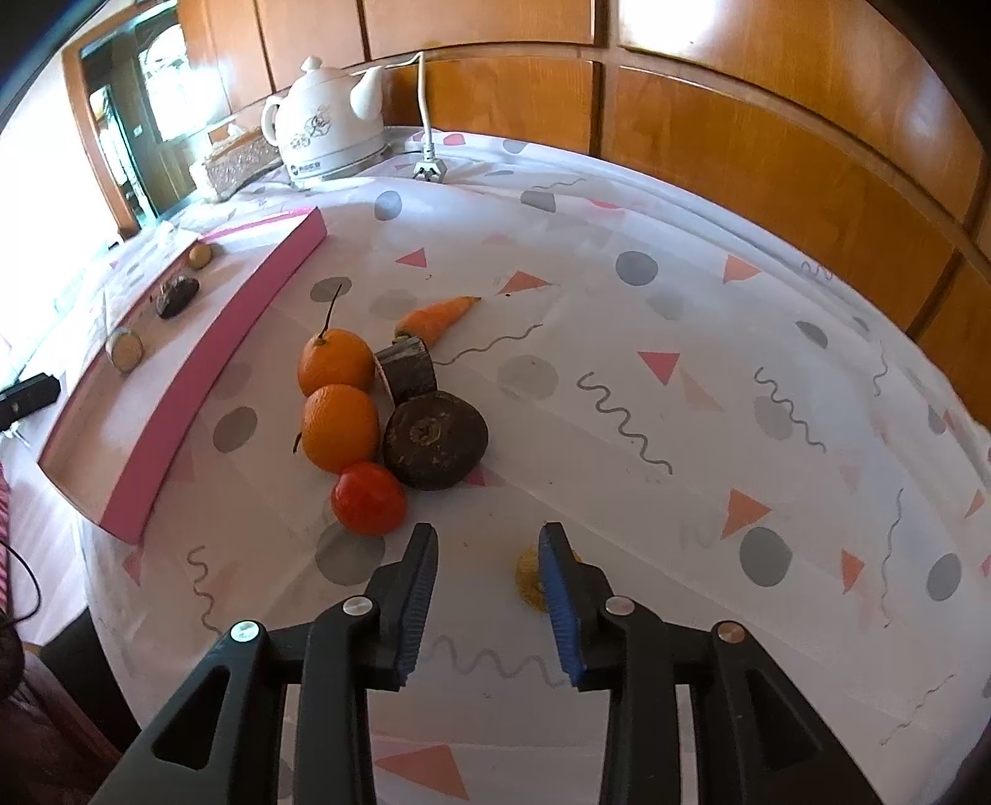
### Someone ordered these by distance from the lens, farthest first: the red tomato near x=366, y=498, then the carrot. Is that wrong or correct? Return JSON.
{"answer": "wrong"}

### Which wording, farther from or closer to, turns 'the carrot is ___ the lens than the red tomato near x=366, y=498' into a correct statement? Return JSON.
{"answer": "farther from"}

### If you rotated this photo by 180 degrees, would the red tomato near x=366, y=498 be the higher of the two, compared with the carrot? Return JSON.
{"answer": "yes"}

